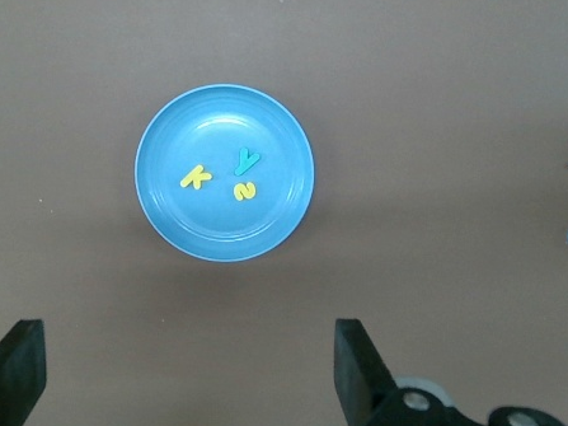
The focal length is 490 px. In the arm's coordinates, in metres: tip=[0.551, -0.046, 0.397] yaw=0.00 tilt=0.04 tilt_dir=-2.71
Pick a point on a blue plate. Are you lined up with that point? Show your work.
Blue plate: at (225, 164)
Going straight down, the gripper lands at: (227, 161)
Offset right in the picture ≈ -0.003 m
Offset up in the picture ≈ -0.003 m
Picture right, in the arm's axes = (cos(yaw), sin(yaw)) = (cos(0.00), sin(0.00)) = (1.000, 0.000)
Picture up, in the arm's axes = (-sin(yaw), cos(yaw)) = (0.000, 1.000)
Move = offset right × picture right + offset up × picture up = -0.003 × (1.000, 0.000) + (-0.003) × (0.000, 1.000) = (-0.003, -0.003) m
Target = tip + move = (0.551, -0.046) + (-0.003, -0.003) = (0.548, -0.049) m
Length of the move = √((-0.003)² + (-0.003)²) = 0.004 m
Lined up (within 0.02 m)? 0.004 < 0.02, so yes
